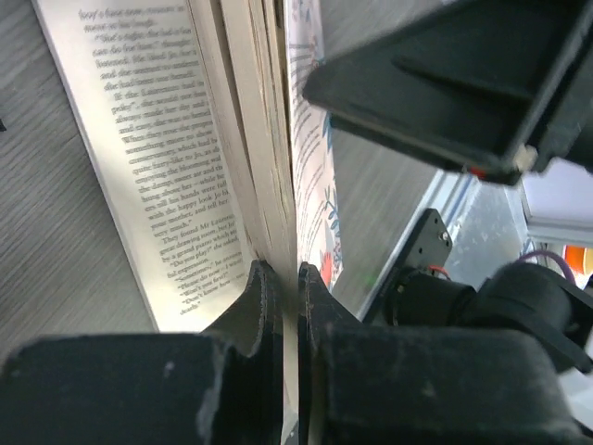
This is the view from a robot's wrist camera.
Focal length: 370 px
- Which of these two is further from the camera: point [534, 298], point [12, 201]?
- point [534, 298]
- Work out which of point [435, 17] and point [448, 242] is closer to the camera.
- Point [435, 17] is closer.
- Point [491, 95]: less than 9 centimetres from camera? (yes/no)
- No.
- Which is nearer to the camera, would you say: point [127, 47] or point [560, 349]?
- point [127, 47]
